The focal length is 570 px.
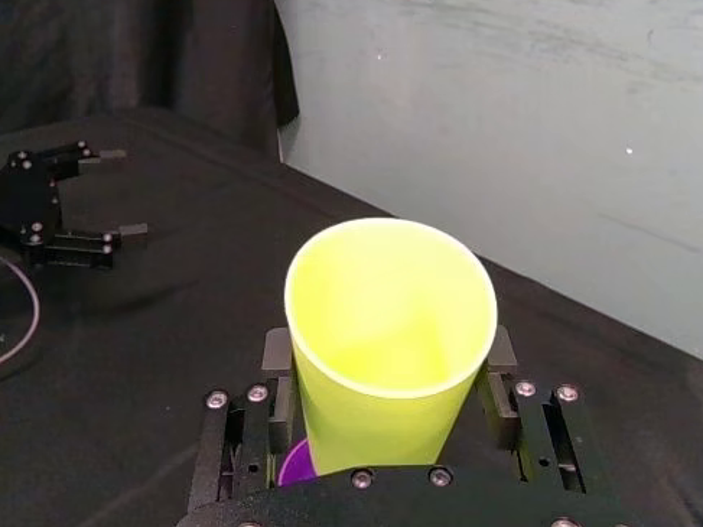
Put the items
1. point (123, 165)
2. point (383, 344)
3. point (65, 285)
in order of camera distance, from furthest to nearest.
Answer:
point (123, 165), point (65, 285), point (383, 344)

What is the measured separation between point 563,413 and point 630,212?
2.001ft

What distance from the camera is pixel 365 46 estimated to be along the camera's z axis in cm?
88.3

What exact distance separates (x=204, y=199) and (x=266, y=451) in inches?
19.33

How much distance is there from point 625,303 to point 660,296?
4.6cm

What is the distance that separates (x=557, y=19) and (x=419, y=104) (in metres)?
0.247

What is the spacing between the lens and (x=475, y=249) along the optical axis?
89.0cm

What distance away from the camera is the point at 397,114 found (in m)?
0.892

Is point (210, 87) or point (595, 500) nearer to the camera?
point (595, 500)

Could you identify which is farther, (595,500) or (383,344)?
(383,344)

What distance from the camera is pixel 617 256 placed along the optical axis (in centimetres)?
72.2

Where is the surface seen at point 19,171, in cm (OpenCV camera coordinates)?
(-22.5, -6.3, 37.9)

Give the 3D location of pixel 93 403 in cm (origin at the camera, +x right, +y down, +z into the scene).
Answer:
(-16.8, 9.1, 37.1)

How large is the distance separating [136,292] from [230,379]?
132 mm

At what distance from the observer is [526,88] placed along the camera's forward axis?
28.30 inches

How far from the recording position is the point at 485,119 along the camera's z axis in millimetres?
780

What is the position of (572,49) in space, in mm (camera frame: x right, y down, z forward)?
(260, -252, 658)

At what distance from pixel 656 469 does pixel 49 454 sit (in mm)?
362

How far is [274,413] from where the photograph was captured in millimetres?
159

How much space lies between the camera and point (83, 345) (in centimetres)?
41.4

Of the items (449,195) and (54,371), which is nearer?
(54,371)

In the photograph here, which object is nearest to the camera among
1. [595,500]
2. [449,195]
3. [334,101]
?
[595,500]

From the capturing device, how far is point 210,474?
0.477 ft
